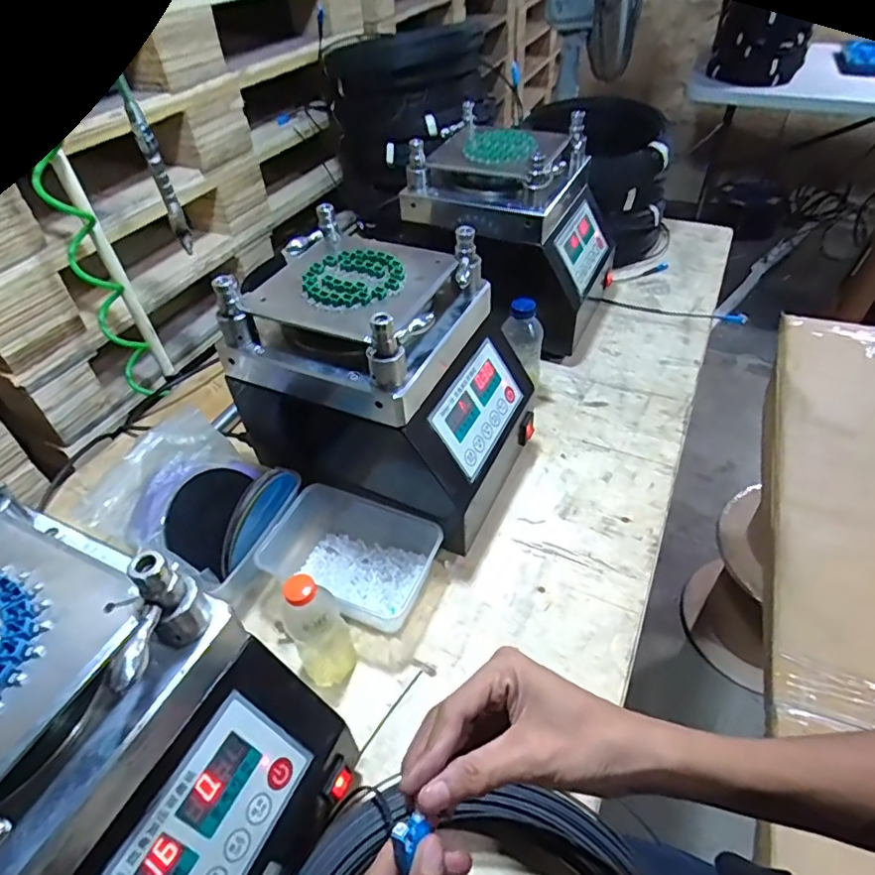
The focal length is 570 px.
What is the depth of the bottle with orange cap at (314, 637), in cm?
53.0
